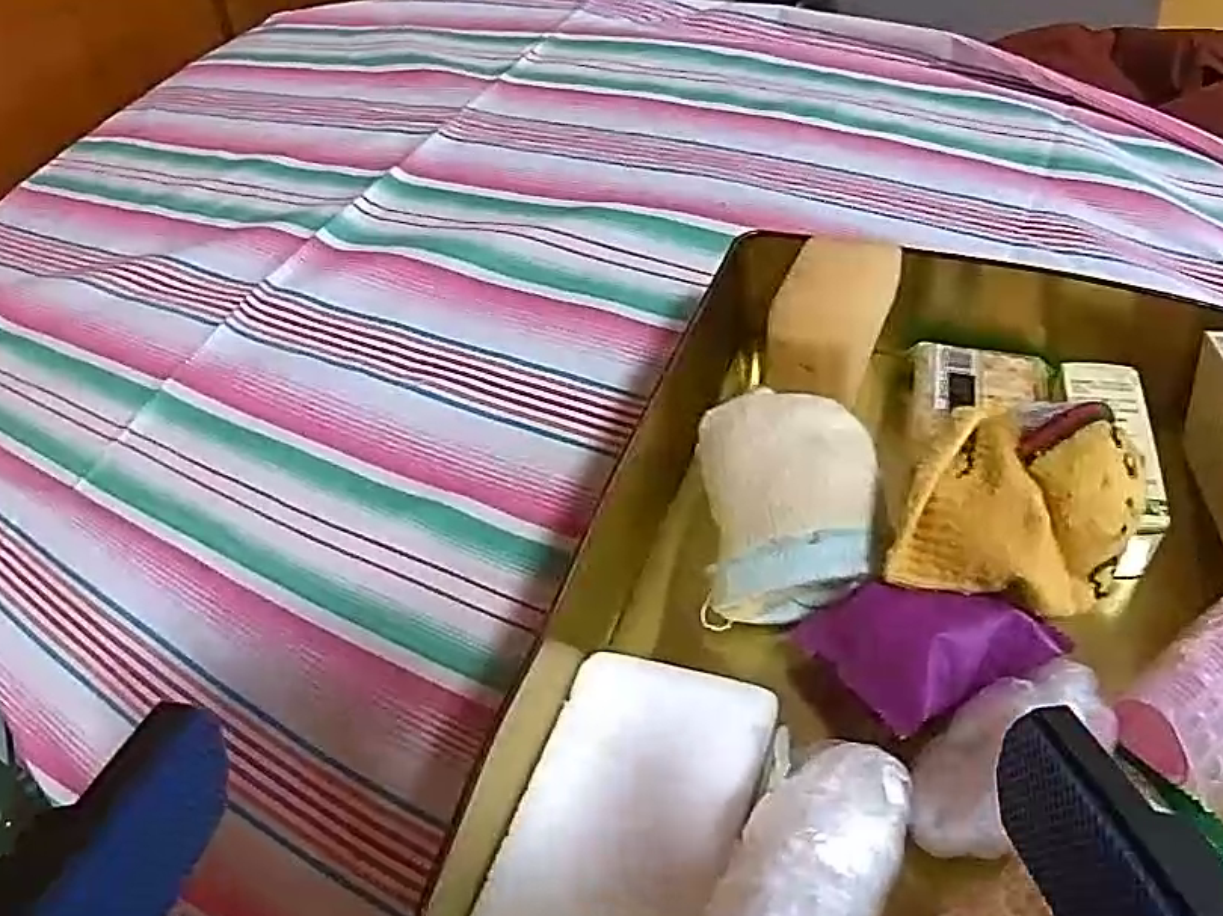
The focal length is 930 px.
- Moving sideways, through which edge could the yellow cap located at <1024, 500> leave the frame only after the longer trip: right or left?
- Left
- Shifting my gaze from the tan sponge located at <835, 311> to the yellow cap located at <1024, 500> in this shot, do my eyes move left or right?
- Right
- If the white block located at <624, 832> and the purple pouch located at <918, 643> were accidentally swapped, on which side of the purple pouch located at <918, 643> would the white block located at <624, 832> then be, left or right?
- Right
